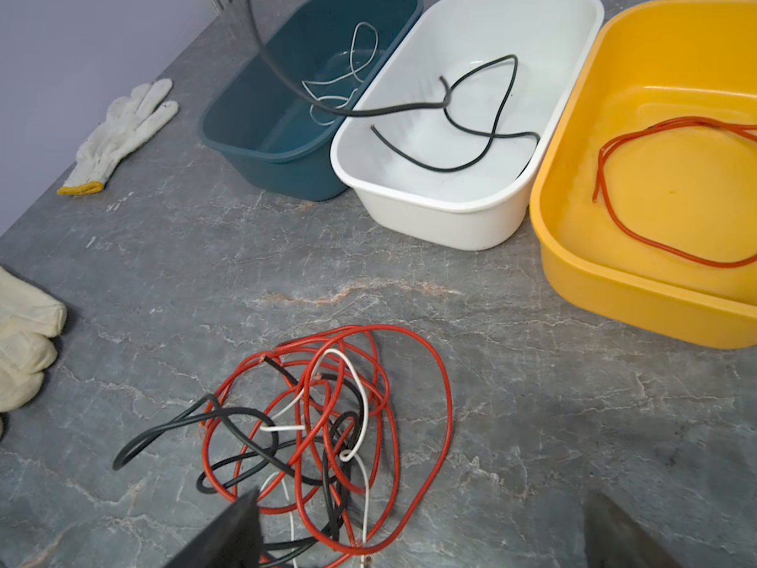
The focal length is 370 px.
**Suppose someone pokes the yellow bin @ (736, 59) so it slides left in the picture; does it go away from the centre or toward the centre of the frame?
A: away from the centre
B: toward the centre**
B

**Which side of the image centre has room free of the blue tub @ (255, 124), right or left?
A: right
B: left**
A

